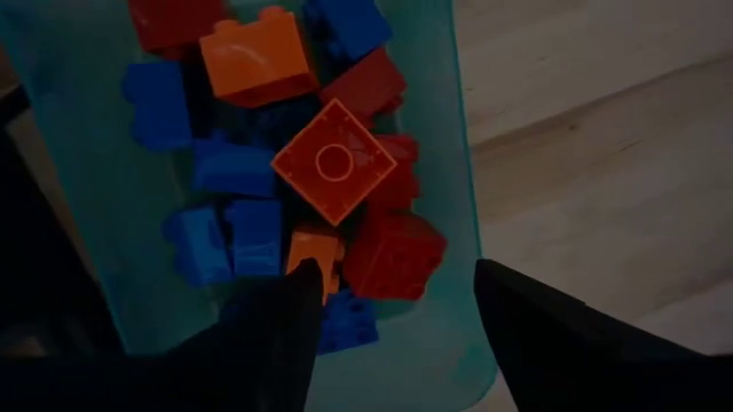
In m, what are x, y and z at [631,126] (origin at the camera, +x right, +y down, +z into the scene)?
(0.146, -0.046, 0.204)

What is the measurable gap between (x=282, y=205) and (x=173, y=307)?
3.15 inches

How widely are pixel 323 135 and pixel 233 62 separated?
3.7 cm

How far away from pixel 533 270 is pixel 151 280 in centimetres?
20.2

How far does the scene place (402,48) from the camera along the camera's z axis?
17.7cm

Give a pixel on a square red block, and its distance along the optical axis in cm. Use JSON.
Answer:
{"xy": [333, 161], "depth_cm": 13.1}

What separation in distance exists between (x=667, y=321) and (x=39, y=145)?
36.3cm

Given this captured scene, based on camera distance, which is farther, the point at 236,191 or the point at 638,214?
the point at 638,214

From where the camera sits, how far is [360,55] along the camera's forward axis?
0.14 m

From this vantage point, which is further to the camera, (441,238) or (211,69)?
(441,238)

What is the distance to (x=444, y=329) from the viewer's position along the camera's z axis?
0.21 metres

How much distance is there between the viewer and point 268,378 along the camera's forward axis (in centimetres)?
6.3

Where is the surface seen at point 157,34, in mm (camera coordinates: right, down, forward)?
(-76, -63, 132)

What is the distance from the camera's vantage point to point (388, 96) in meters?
0.15

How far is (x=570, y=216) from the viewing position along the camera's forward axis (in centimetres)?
21.1

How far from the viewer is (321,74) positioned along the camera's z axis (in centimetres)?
15.3

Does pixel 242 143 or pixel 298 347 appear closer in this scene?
pixel 298 347

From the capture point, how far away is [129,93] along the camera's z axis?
0.14 m
